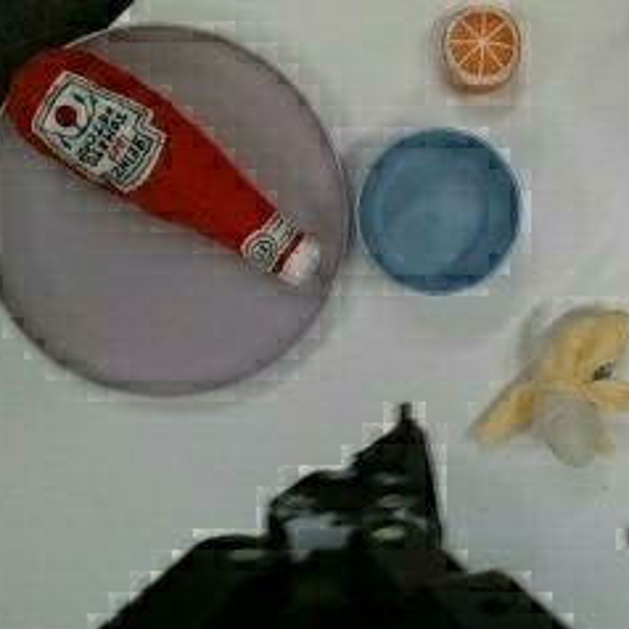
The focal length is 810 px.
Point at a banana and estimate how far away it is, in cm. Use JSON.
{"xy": [569, 387], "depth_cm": 55.1}
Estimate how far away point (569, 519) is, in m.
0.547
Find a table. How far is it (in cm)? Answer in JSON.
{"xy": [141, 503], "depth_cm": 56.4}
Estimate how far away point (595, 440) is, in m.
0.548
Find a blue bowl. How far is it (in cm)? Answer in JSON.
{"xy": [440, 207], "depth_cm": 55.1}
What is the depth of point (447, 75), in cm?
55.9
